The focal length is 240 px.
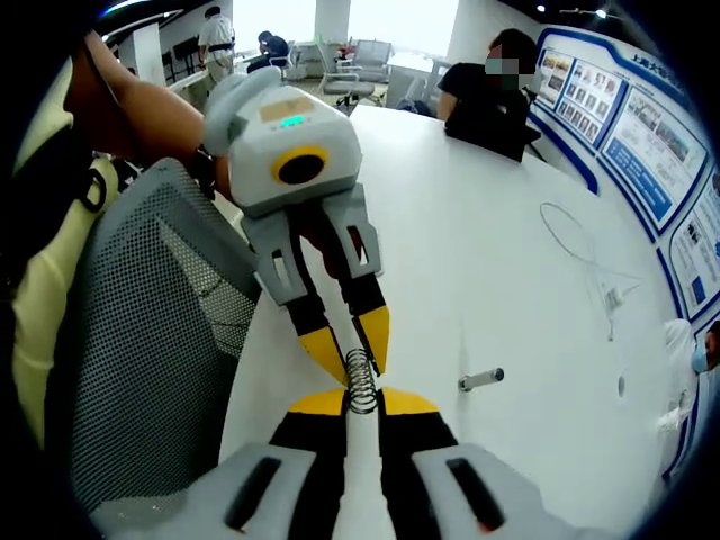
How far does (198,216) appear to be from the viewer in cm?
16.4

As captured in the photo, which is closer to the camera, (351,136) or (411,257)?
(351,136)

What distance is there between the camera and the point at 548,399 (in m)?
0.192

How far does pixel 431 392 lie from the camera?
7.80 inches

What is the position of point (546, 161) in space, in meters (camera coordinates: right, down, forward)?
(2.488, -1.590, 2.232)

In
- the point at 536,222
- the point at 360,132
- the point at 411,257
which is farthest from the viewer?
the point at 360,132

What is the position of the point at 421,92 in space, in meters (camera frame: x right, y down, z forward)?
(0.428, -1.386, 1.341)

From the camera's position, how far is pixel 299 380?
0.194 meters

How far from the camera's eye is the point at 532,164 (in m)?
0.505

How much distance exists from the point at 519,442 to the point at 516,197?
42.7cm

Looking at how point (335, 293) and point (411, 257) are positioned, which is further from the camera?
point (411, 257)

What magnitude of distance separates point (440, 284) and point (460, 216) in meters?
0.131

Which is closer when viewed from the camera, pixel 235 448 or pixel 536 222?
pixel 235 448

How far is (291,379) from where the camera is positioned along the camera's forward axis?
0.634ft

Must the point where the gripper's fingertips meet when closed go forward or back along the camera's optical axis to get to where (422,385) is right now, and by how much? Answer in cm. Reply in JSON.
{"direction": "forward", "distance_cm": 7.6}

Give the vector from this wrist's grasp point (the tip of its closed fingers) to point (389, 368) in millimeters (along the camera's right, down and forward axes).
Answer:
(20, 22, 82)

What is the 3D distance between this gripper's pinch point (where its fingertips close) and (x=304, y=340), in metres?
0.051

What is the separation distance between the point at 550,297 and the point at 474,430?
224mm

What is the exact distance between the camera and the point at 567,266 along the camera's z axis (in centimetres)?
30.8

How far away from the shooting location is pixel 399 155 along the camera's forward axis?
39.9 cm

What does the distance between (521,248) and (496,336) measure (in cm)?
16.8

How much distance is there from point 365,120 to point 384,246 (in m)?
0.394

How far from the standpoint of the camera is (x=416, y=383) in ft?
0.662

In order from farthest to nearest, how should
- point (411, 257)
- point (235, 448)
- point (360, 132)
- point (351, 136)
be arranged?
point (360, 132) > point (411, 257) > point (235, 448) > point (351, 136)

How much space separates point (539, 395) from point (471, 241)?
0.224 m

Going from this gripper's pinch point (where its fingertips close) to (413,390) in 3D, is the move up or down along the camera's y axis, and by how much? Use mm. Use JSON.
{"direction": "down", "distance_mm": 42}

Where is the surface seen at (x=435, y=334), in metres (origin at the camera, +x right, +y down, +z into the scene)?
(0.073, 0.058, 0.229)
